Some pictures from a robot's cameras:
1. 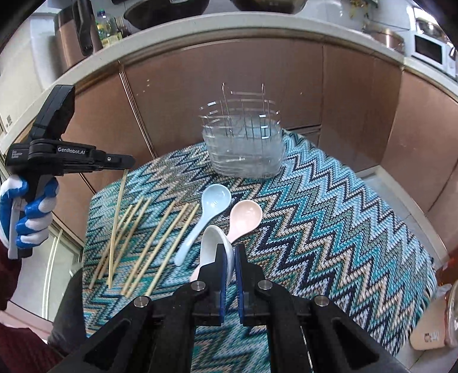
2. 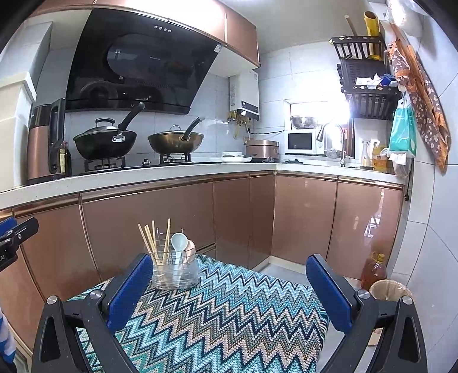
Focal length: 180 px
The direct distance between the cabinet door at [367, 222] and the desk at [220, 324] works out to 101.9 centimeters.
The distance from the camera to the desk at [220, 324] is 33.5 centimeters.
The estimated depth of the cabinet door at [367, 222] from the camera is 86.3 centimeters.
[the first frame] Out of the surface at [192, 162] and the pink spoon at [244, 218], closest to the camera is the pink spoon at [244, 218].
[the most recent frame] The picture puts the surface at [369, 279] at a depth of 74.8 centimeters.
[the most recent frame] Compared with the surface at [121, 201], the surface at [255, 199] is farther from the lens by 59.2 centimeters.
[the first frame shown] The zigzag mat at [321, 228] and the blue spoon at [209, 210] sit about 18.5 centimeters from each other.
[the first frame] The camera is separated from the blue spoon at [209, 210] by 30.2 centimeters.
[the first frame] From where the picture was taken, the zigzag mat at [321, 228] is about 25.4 centimeters away.
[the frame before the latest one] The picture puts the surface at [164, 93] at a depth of 39.9 centimeters.
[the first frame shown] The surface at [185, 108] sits 44.1 centimeters from the camera.
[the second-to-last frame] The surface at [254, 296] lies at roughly 7.0 centimeters from the camera.
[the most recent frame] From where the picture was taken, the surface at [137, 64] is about 71.2 centimeters away.
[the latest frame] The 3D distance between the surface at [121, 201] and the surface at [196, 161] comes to 95.5 centimeters.
